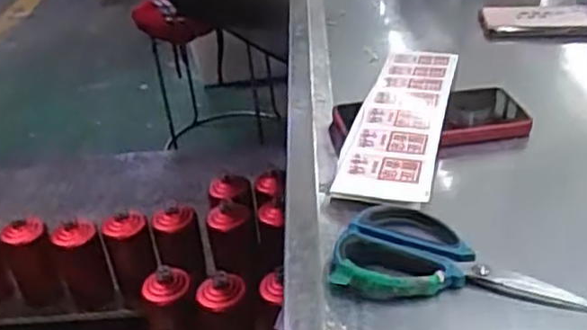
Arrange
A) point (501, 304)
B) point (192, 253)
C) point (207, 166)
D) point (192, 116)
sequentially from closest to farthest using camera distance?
point (501, 304)
point (192, 253)
point (207, 166)
point (192, 116)

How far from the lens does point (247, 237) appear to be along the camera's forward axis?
4.295ft

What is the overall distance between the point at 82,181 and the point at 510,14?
119.6 cm

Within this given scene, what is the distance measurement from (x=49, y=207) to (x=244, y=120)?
67.4cm

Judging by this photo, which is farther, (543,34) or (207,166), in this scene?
(207,166)

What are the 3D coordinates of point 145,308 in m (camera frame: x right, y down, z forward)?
(-0.278, 0.270, 1.350)

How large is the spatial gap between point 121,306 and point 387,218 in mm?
940

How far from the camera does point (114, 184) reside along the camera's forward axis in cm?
169.7

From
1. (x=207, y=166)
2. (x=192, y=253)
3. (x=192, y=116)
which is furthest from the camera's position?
(x=192, y=116)

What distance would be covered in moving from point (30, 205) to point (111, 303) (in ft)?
1.779

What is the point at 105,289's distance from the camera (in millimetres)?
1356

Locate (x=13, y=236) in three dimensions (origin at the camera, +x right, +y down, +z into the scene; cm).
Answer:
(-51.9, 13.2, 133.6)

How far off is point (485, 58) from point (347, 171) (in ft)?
1.429

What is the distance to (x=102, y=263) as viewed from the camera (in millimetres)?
1344

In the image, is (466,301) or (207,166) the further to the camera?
(207,166)

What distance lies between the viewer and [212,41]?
6.308ft

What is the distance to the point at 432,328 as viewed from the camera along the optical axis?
0.438 meters

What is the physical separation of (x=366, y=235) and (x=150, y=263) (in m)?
0.894

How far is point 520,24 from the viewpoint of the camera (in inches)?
34.39

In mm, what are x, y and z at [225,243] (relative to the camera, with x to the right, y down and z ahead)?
(-125, 144, 1318)

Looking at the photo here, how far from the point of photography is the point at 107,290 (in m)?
1.354

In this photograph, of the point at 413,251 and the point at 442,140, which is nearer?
the point at 413,251

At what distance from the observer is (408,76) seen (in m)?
0.731
